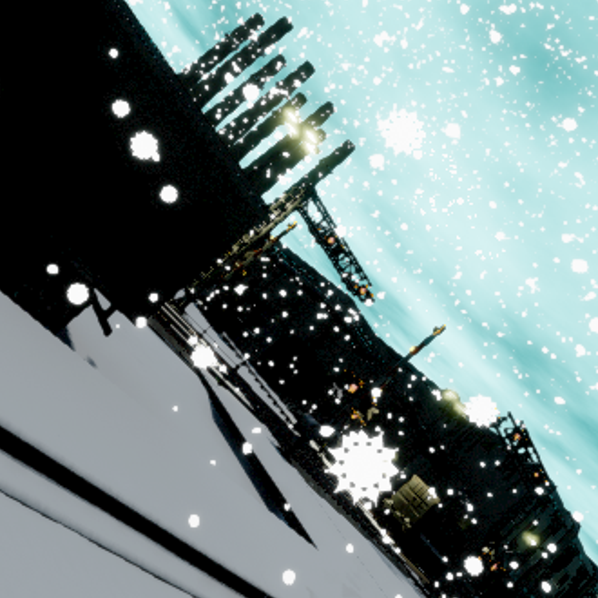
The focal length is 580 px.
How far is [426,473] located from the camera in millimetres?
57152

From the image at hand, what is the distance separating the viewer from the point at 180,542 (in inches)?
247

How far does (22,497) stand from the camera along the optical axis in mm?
4497

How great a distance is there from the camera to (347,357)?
5676cm

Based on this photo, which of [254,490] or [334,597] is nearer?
[334,597]

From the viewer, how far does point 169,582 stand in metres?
5.84

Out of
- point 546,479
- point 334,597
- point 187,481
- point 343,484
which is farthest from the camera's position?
point 546,479

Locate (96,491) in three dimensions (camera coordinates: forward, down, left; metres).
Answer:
(5.37, 1.78, 1.90)

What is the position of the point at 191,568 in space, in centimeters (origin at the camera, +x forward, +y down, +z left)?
(645, 293, 121)

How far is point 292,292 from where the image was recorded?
57965 millimetres

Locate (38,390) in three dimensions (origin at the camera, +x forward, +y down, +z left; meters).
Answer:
(5.70, 0.91, 2.63)

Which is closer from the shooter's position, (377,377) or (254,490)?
(254,490)

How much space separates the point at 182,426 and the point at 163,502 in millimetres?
6142

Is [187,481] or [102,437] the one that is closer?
[102,437]

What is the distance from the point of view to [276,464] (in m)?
17.3

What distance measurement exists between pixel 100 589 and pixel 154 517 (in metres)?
1.27

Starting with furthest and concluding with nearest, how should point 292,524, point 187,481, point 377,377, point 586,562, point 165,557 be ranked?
point 586,562 > point 377,377 > point 292,524 > point 187,481 > point 165,557

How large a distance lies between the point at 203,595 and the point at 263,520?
4.19 meters

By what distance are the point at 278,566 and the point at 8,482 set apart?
554 centimetres

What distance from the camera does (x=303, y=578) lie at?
9.79 m

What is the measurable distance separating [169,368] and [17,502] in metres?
10.8

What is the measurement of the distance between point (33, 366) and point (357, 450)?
545cm

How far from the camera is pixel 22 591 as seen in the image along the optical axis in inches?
150
